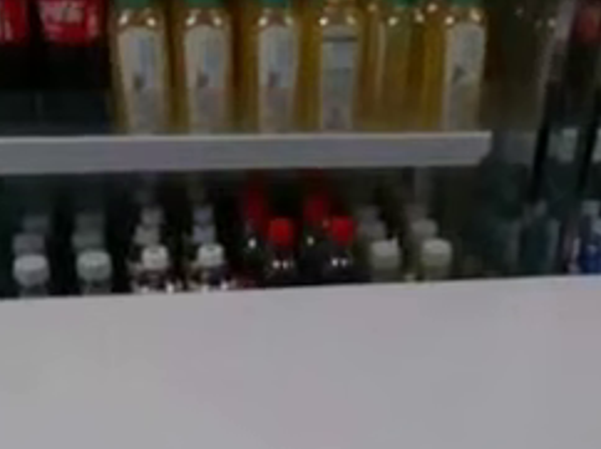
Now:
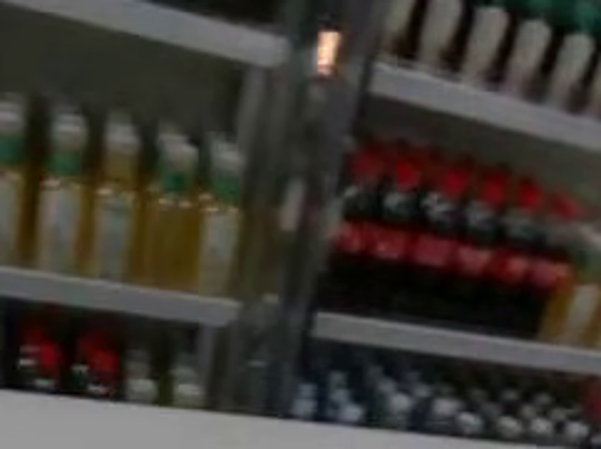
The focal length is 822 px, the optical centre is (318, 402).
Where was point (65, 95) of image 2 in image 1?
out of view
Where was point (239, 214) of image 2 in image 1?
[484, 18]
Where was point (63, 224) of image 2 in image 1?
[280, 69]
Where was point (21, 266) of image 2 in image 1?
[238, 131]
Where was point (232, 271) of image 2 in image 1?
[480, 94]
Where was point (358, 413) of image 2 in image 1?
out of view
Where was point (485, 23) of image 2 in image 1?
out of view
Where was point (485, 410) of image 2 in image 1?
out of view
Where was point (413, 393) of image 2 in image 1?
out of view
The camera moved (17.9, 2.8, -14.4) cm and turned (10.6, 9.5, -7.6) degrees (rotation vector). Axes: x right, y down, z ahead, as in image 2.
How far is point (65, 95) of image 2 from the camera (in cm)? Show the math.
Match in image 1: out of view, so can't triangulate
Depth by eye ≈ 129.1 cm
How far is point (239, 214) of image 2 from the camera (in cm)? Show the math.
Match in image 1: (484, 18)
Lens distortion: small
With the camera's turn undone = (484, 18) rotated by (-10.6, -9.5, 7.6) degrees = (375, 211)
Parallax in x = 375 - 239 = 136 px
Pixels from centre = 375 - 318 = 57 px
Depth = (focal length * move right - pixels from centre * move ahead) / parallax = (822 * 17.9 - 57 * (-14.4)) / 136 = (14713.8 - (-820.8)) / 136 = 15534.6 / 136 = 114.2 cm
